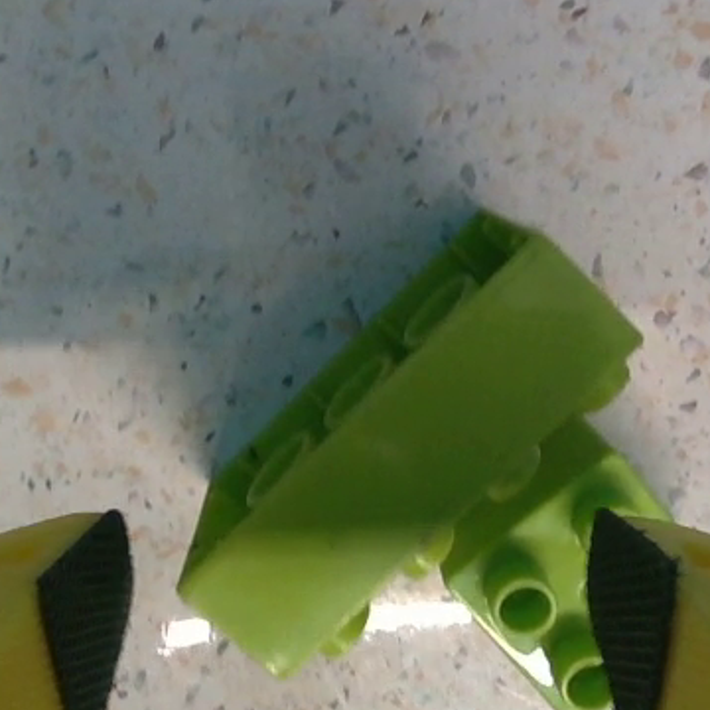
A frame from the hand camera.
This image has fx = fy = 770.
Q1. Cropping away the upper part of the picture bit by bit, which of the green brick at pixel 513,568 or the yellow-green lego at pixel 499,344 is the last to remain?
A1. the green brick

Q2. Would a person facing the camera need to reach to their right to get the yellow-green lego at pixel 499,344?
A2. no

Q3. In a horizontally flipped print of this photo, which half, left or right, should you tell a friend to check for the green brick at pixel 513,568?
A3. left

